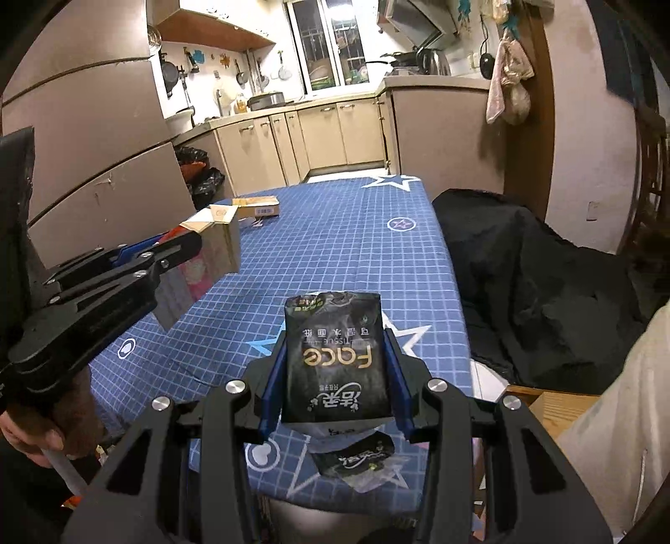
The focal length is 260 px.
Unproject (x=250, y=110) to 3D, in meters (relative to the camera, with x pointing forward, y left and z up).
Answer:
(2.058, 0.865, 1.643)

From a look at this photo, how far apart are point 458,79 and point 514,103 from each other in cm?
25.8

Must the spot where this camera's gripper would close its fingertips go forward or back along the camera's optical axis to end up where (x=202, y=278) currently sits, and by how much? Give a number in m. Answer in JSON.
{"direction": "forward", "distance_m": 0.043}

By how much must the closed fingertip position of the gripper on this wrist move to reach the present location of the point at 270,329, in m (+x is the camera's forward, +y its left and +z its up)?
(0.115, 0.067, -0.015)

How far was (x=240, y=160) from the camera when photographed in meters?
1.24

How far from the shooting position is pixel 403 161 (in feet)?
3.31

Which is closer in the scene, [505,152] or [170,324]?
[170,324]

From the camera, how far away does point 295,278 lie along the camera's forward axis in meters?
0.30

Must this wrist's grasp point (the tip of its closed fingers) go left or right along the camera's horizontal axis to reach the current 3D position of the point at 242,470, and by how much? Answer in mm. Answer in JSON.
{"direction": "left", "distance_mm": 25}

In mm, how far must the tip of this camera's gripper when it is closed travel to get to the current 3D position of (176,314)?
121

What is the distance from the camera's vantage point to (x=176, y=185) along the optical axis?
715mm

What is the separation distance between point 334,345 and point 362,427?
0.04 metres

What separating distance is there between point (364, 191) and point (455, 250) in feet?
1.39

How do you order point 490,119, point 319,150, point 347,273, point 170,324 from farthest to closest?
point 319,150, point 490,119, point 347,273, point 170,324

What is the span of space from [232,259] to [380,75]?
305.9 cm

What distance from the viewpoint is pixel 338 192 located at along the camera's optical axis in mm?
508

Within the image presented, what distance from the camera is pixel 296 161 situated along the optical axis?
2.17 m

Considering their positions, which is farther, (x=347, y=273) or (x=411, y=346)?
(x=347, y=273)

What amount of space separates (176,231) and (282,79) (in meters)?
3.11

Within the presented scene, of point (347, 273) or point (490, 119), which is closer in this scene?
point (347, 273)

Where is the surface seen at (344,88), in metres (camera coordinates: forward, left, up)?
(2.354, -0.083, 2.143)

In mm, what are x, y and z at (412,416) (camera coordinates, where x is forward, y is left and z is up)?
(68, -23, -43)

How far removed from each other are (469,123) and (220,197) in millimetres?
1235

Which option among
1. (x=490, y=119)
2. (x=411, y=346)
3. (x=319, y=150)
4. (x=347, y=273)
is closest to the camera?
(x=411, y=346)

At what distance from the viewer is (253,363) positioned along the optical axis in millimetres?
93

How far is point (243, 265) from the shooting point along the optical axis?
1.142 ft

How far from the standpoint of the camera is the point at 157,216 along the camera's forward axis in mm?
648
